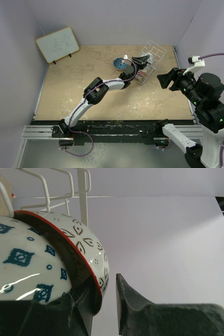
> Would a move to the left bring the gripper in line with the white-and-teal bowl at (42,259)?
yes
> distance camera the white-and-teal bowl at (42,259)
approx. 2.9 inches
